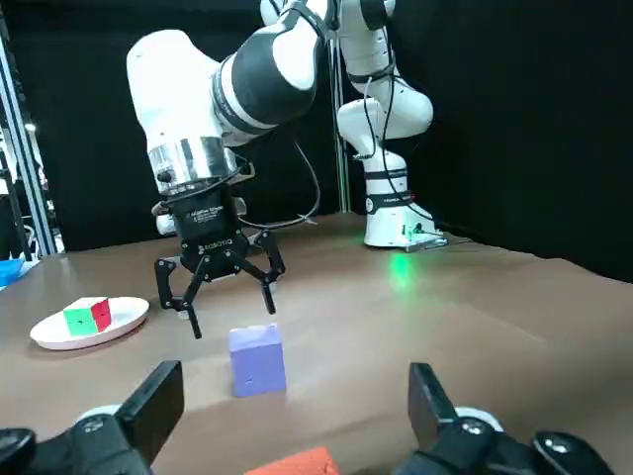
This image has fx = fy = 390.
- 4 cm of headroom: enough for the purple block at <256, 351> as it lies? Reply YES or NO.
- NO
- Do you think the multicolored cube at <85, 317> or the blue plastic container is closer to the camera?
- the multicolored cube
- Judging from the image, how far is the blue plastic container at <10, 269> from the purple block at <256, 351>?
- approx. 106.6 cm
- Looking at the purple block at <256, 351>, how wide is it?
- approx. 5.8 cm
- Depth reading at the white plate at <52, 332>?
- approx. 64.2 cm
